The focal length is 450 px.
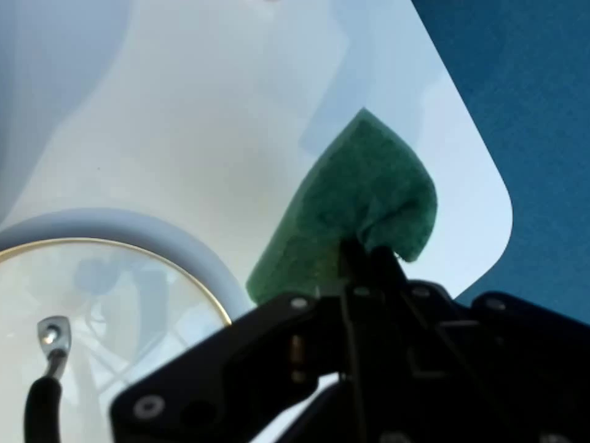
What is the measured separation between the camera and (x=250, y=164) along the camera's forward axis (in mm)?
238

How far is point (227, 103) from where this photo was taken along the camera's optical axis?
0.752 feet

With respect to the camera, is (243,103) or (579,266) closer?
(243,103)

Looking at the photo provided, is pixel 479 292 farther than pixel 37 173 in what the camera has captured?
Yes

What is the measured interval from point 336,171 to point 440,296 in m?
0.059

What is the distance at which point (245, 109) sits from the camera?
0.761 feet

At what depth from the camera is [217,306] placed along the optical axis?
0.807 feet

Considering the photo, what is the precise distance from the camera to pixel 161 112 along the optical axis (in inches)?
8.78

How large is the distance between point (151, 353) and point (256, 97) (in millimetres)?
148

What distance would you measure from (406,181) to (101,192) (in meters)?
0.149

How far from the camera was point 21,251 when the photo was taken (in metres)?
0.216

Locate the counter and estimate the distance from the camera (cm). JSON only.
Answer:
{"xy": [180, 153], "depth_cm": 22.9}

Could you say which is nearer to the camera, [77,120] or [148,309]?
[77,120]

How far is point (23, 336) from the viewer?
225 mm

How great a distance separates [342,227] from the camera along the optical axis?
166 mm

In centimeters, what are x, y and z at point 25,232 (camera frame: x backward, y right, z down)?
(-21.8, -13.2, 0.5)

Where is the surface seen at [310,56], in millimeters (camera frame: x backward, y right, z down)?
(-234, 8, -85)

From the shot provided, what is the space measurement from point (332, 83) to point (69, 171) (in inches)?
5.52
